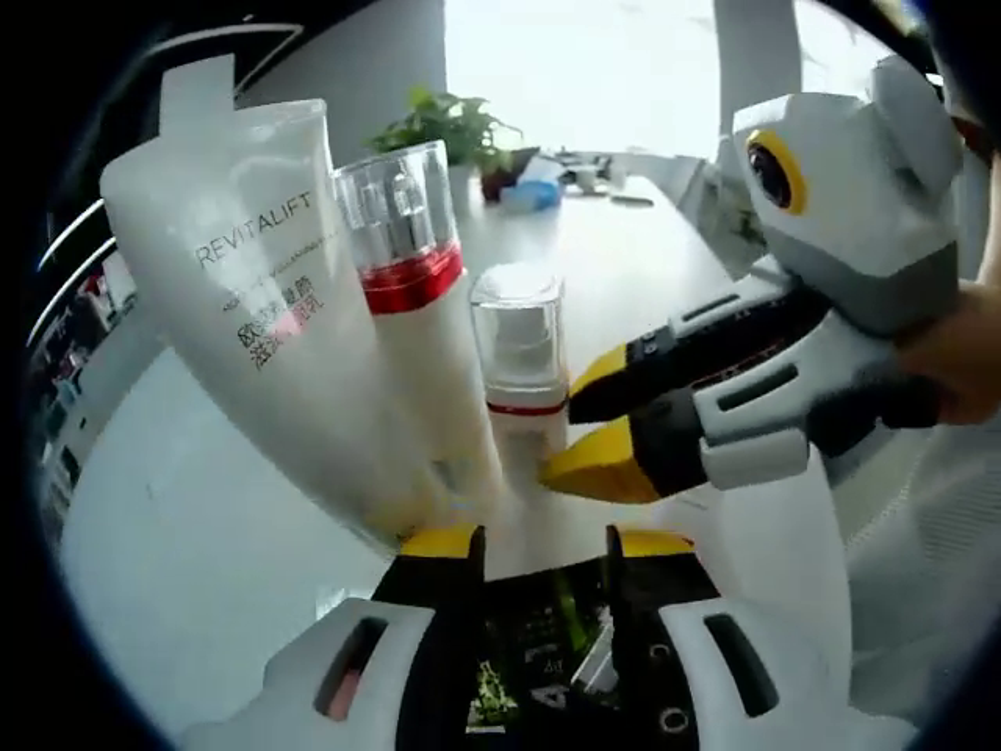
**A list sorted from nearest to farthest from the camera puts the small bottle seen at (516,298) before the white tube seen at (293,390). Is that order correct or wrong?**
wrong

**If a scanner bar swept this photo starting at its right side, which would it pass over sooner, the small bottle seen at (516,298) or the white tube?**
the small bottle

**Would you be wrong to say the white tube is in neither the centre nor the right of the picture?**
no

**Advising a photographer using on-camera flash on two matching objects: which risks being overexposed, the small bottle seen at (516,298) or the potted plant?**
the small bottle

